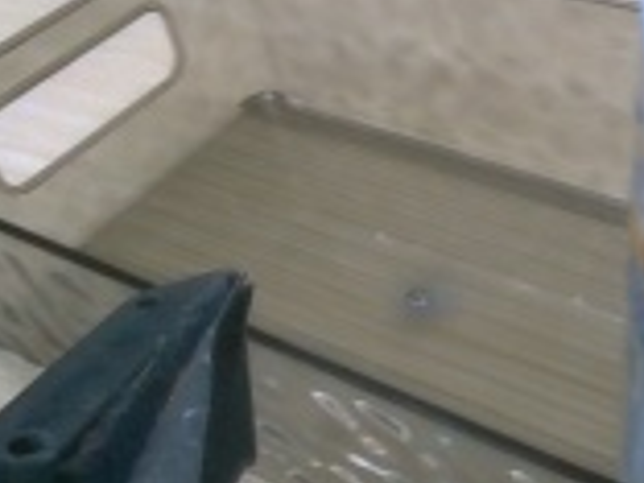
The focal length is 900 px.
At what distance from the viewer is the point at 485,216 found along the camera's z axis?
31.5 cm

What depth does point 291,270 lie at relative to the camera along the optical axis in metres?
0.32

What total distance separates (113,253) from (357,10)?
0.404 ft

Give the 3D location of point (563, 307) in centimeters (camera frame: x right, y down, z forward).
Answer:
(7.7, 2.1, 27.7)

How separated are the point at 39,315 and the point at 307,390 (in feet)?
0.35

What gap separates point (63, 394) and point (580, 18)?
0.24 metres

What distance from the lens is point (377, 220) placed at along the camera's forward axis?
32.4 centimetres

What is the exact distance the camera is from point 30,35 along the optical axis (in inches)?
11.99

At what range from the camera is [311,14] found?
0.35 m

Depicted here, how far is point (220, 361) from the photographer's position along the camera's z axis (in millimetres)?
93

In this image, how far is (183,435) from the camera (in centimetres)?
8.5

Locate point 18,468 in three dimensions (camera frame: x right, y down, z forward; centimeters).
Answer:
(-2.0, 1.6, 6.8)

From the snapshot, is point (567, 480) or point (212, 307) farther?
point (567, 480)

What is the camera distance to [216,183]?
0.36 m

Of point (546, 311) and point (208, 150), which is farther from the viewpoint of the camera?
point (208, 150)

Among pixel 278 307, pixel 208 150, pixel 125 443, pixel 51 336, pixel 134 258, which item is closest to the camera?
pixel 125 443

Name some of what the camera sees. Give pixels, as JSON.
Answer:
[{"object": "smoky see-through bin", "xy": [340, 26]}]

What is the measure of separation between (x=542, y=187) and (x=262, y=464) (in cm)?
14.4
